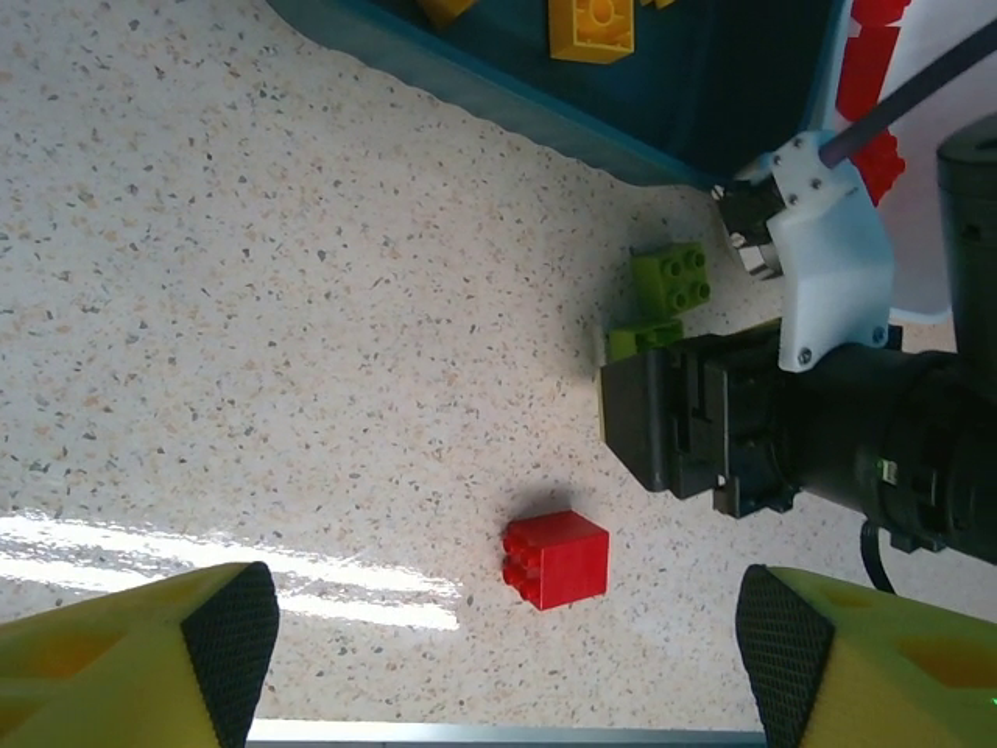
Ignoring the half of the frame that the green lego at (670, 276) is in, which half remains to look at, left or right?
left
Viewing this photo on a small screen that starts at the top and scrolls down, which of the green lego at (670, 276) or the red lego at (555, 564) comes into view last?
the red lego
